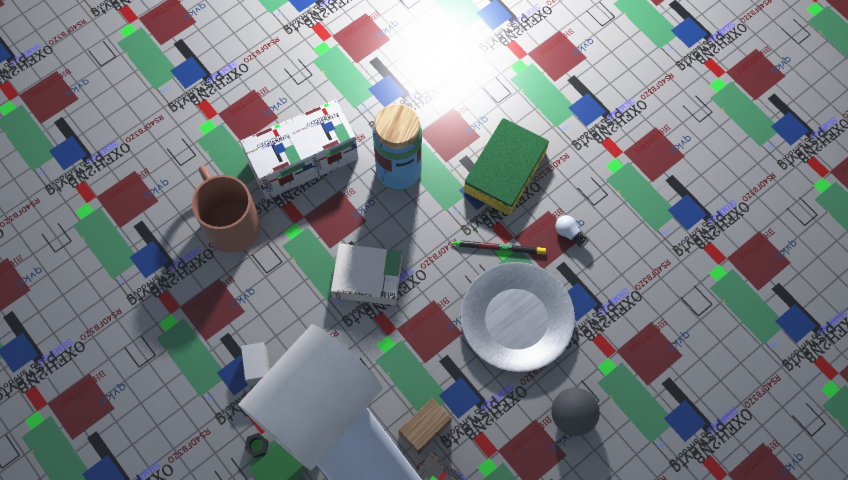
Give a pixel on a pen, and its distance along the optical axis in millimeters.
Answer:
[500,247], 1329 millimeters

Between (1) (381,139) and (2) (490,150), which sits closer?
(1) (381,139)

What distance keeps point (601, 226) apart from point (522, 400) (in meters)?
0.262

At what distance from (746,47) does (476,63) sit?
392 mm

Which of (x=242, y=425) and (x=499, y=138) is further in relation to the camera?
(x=499, y=138)

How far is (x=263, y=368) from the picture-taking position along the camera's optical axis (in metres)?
1.247

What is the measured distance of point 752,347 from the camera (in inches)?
50.85

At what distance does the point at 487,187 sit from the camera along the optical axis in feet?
4.364

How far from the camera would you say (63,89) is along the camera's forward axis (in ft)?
4.651

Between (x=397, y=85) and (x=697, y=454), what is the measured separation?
64.0cm

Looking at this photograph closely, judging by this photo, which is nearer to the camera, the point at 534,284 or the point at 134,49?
the point at 534,284

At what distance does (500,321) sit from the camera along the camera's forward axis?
1.298 meters

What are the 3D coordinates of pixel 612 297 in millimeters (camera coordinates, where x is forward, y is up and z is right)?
(1314, -75, 247)

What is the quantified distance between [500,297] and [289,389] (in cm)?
69.2

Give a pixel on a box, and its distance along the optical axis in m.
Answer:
(300, 149), 1.310 m

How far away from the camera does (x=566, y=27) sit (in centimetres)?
145.9

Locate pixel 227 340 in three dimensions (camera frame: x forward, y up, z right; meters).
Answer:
(1.291, -0.129, -0.253)

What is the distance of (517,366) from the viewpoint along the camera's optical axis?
1264 millimetres

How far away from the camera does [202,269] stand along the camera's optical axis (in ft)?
4.345
